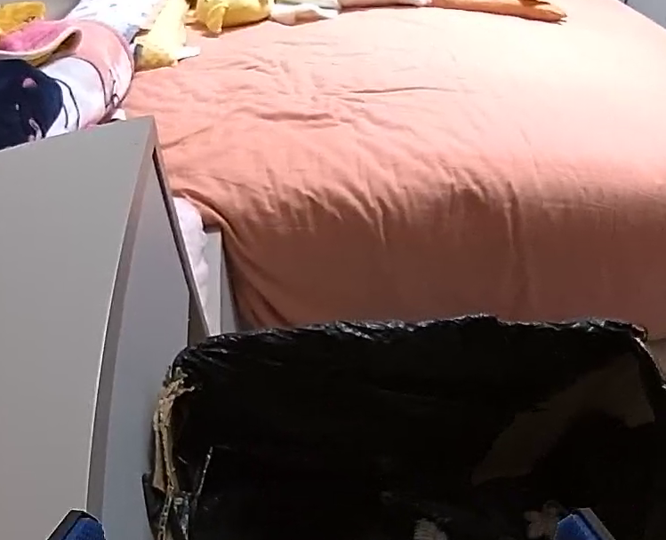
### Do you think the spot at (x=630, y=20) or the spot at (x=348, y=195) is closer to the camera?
spot at (x=348, y=195)

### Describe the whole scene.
A bed with a salmon-orange cover fills the back of the view, with some yellow, white and orange soft items at its far side. A grey piece of furniture stands at the left with a patterned soft item behind it. In front is an open container that looks black and has worn, torn edges, with the tips of the gripper at the bottom of the view.

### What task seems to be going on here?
It isn't clear, but the gripper may be about to put something into or take something out of the open black container by the bed.

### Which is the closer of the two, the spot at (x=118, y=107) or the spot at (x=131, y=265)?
spot at (x=131, y=265)

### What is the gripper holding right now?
Nothing that can be seen.

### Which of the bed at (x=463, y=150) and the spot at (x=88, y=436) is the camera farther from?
bed at (x=463, y=150)

